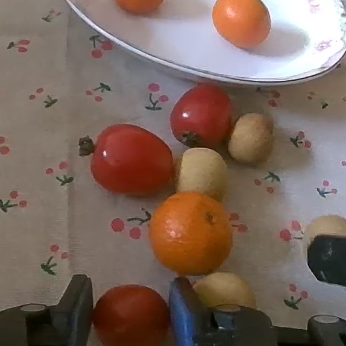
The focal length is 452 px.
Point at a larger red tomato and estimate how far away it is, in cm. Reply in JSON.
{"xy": [131, 159], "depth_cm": 18.7}
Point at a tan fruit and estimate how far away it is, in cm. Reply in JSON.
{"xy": [251, 136], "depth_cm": 20.7}
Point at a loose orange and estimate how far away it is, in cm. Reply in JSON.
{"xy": [188, 231], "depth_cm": 17.0}
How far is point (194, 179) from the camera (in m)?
0.191
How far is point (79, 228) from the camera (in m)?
0.191
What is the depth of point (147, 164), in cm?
19.0
